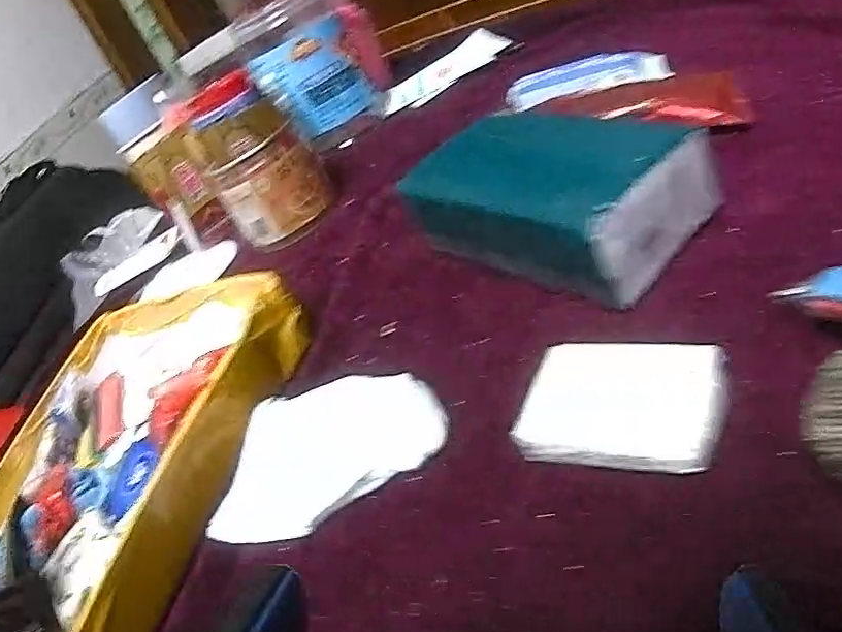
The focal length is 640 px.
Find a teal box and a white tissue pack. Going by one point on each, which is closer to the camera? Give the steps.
Teal box: at (559, 200), depth: about 26.2 cm
White tissue pack: at (621, 408), depth: about 22.4 cm
Comparison: 22.4 < 26.2
Closer to the camera: white tissue pack
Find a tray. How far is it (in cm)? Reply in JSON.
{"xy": [137, 572], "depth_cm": 24.0}
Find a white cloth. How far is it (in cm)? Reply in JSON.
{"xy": [333, 449], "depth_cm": 26.0}
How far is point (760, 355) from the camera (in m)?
0.236
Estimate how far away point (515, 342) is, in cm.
29.3
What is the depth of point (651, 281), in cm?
28.6
